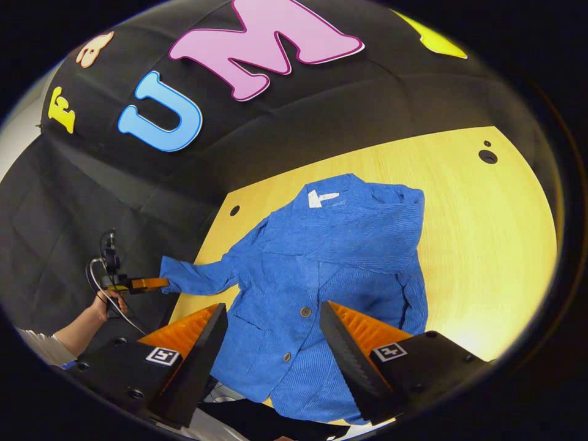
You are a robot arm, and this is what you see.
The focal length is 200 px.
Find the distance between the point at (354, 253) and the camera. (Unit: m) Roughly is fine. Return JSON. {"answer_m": 0.34}
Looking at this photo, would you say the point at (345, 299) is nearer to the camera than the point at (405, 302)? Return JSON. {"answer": false}
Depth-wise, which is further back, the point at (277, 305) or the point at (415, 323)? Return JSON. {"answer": "point at (277, 305)"}
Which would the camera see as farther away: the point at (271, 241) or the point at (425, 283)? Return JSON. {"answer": "point at (271, 241)"}
